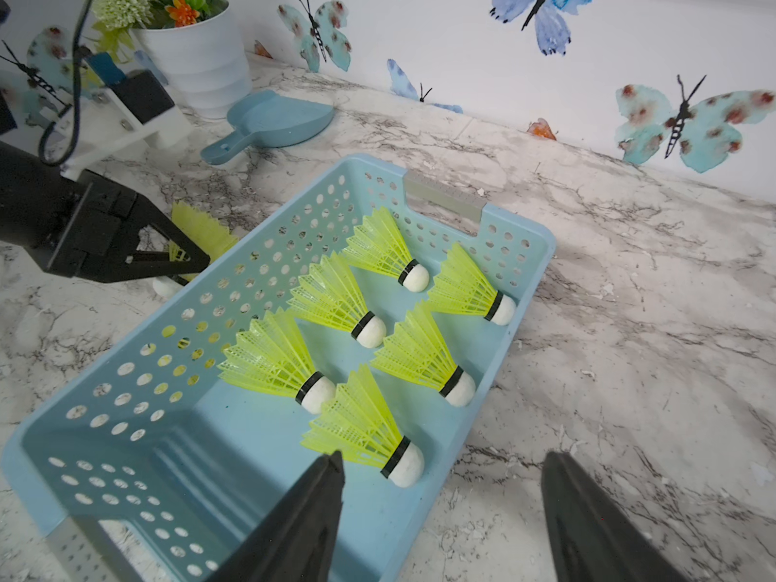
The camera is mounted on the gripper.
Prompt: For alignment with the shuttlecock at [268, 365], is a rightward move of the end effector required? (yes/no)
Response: no

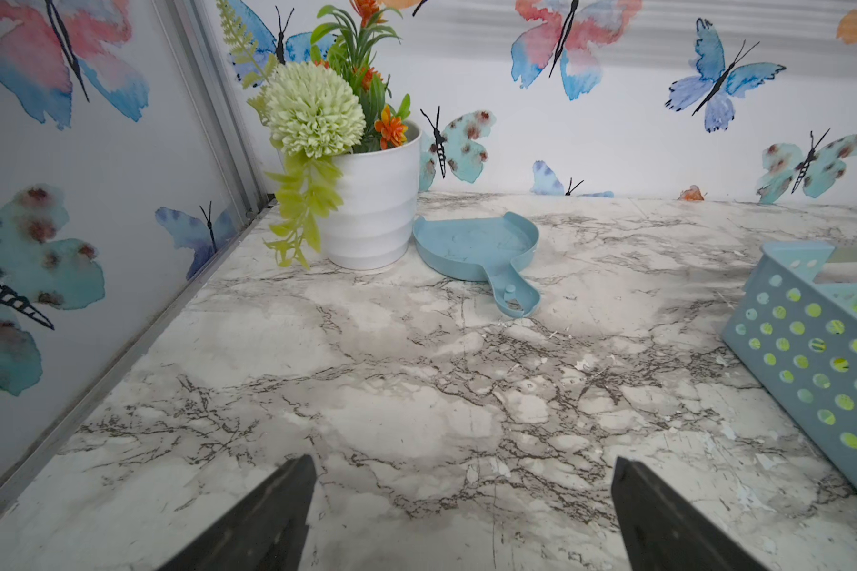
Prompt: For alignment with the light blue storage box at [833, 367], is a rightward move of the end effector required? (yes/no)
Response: yes

